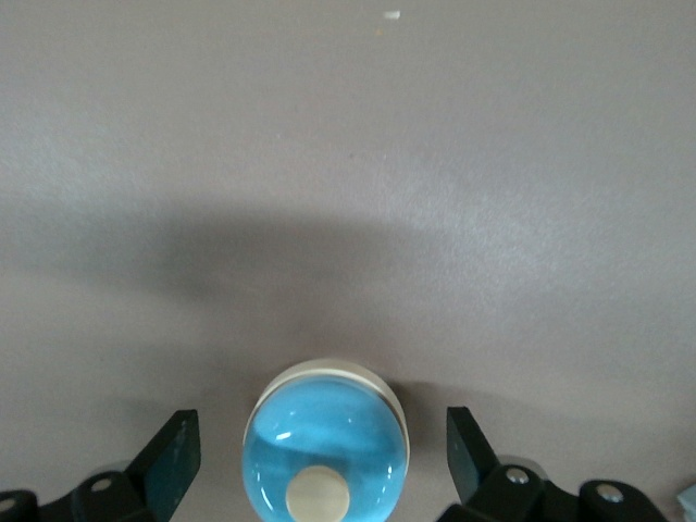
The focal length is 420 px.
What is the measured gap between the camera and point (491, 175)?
0.528 feet

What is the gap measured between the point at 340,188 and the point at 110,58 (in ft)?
0.340

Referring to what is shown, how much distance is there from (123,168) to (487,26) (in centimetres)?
15.1

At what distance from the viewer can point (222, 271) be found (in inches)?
6.51

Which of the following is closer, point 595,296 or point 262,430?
point 262,430

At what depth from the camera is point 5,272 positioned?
0.167 metres

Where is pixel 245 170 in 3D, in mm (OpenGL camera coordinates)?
(-41, 36, -163)

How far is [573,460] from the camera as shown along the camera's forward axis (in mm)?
165

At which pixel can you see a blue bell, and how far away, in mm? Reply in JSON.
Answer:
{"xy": [325, 446], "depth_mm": 137}

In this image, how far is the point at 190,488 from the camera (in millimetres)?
170

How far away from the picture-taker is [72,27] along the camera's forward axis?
0.163 m

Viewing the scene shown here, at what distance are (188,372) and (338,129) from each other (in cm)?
11.2

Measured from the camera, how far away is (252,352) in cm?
16.6

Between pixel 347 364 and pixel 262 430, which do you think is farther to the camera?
pixel 347 364

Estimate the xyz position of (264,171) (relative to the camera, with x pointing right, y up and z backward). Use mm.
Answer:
(-33, 36, -163)

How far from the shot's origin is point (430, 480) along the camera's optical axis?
6.58 inches

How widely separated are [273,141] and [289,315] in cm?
6.8
